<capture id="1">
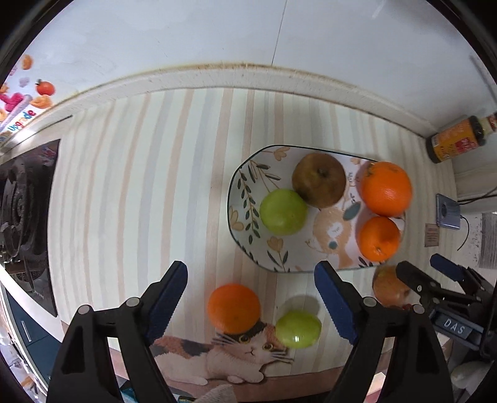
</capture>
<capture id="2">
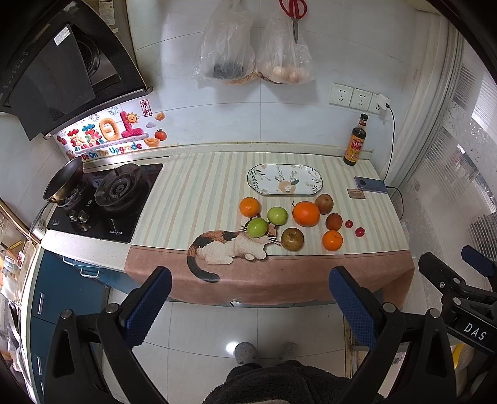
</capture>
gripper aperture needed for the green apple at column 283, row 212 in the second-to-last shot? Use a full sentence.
The true width of the green apple at column 283, row 212 in the second-to-last shot is 5.0 centimetres.
